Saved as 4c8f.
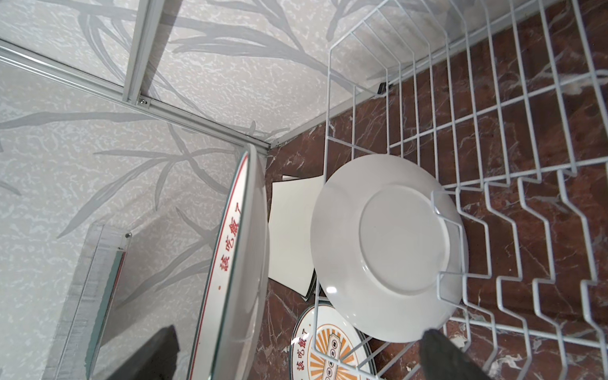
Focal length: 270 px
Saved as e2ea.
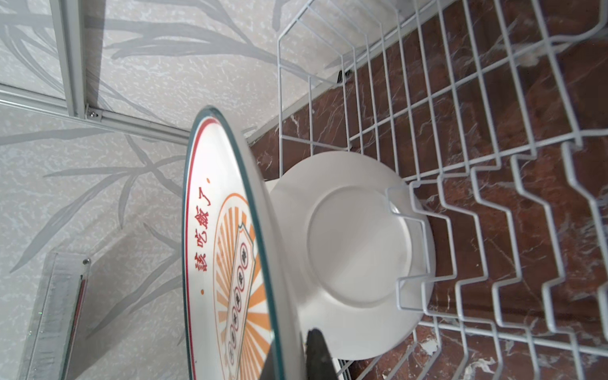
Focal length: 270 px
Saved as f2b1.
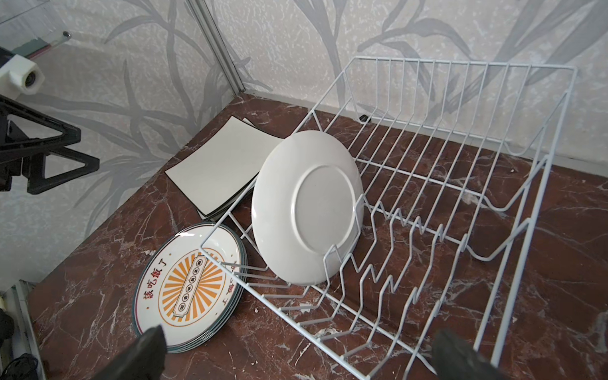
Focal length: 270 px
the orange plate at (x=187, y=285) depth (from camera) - 45.6 centimetres
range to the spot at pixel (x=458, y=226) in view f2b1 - 40.2 centimetres
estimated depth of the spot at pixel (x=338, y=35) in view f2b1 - 54.3 centimetres
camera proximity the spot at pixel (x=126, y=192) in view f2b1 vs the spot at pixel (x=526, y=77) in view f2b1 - the spot at pixel (x=526, y=77) in view f2b1
